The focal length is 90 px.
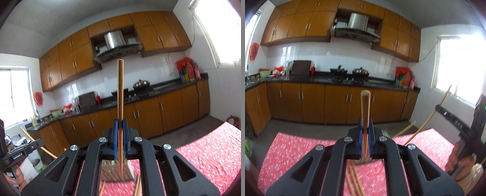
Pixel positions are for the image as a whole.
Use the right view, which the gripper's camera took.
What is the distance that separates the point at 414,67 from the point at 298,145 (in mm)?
2517

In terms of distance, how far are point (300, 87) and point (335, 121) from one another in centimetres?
80.5

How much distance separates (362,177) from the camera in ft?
0.88

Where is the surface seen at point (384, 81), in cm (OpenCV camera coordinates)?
(45.4, -40.2, 213.8)

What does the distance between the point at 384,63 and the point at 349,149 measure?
2.16 m

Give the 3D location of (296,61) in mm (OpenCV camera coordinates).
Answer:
(-1369, -728, 1340)

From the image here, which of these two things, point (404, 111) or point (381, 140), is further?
point (404, 111)

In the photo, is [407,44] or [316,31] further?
[407,44]

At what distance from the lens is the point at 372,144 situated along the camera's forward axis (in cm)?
7.6

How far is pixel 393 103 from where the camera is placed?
5.677 feet

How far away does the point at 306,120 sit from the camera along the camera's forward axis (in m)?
1.31

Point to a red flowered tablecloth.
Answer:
(290,151)

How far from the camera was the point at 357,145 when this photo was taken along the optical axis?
0.240ft

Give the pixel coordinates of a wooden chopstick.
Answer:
(365, 104)

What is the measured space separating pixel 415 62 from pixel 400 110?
128.0 cm

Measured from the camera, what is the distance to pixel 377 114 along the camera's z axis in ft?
5.60

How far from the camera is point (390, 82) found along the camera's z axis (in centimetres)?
219.4

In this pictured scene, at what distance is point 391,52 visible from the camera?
70.24 inches

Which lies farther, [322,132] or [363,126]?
[322,132]
